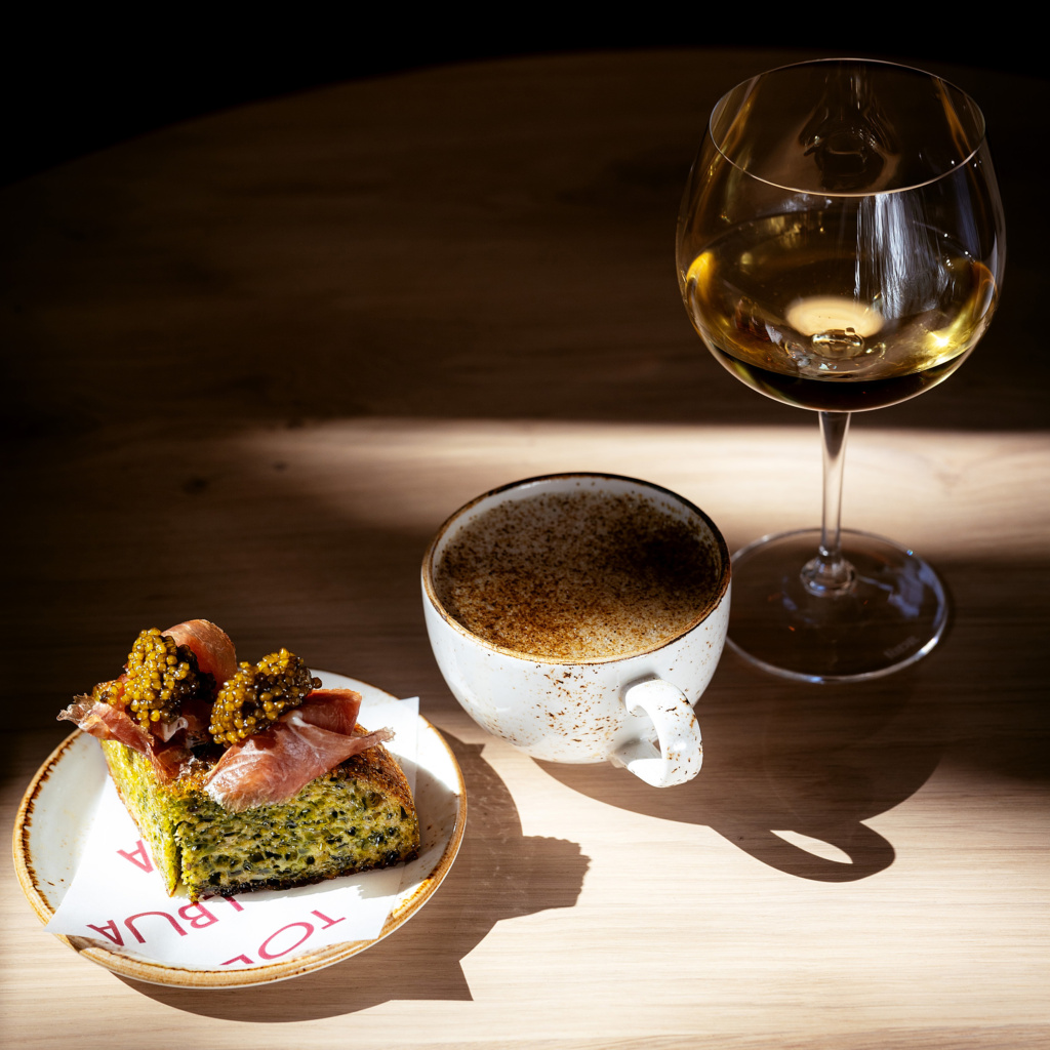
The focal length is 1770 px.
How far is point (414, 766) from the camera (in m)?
0.598
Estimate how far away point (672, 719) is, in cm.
54.9
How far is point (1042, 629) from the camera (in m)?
0.661
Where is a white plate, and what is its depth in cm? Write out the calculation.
Pixel: (78, 800)
Opposite edges: (14, 860), (462, 838)
Apparent span = sqrt((462 - 14)^2 + (860 - 838)^2) = 449 px
True span: about 14.6 cm
Depth = focal length * true span / apparent span = 1770 * 14.6 / 449 = 57.6 cm
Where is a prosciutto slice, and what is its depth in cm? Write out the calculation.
Pixel: (291, 752)
Opposite edges: (211, 796), (360, 705)
Apparent span = sqrt((360 - 211)^2 + (796 - 705)^2) = 175 px
True span: about 5.5 cm
Depth = focal length * true span / apparent span = 1770 * 5.5 / 175 = 55.6 cm
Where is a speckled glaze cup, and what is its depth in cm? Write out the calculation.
Pixel: (597, 686)
Opposite edges: (422, 568), (699, 730)
Apparent span = sqrt((699 - 422)^2 + (730 - 568)^2) = 321 px
True span: about 10.4 cm
Depth = focal length * true span / apparent span = 1770 * 10.4 / 321 = 57.3 cm
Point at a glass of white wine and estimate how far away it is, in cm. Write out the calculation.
Pixel: (841, 319)
Opposite edges: (833, 681), (845, 58)
Apparent span = sqrt((845 - 833)^2 + (681 - 58)^2) = 623 px
True span: about 22.0 cm
Depth = focal length * true span / apparent span = 1770 * 22.0 / 623 = 62.5 cm
